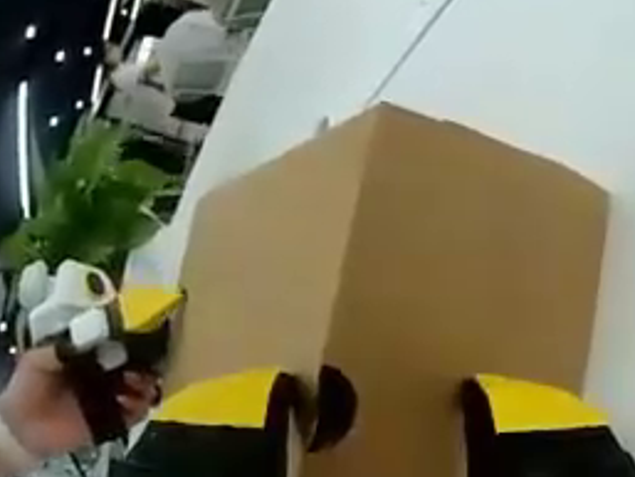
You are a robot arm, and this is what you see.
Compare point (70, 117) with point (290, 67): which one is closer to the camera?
Point (290, 67)
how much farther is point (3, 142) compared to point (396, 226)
Roughly 4.397 meters
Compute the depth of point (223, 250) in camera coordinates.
Roughly 0.246 meters
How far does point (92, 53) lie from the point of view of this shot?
Roughly 5.443 meters
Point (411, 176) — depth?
Roughly 0.124 meters
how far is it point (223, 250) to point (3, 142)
Roughly 5.363 meters
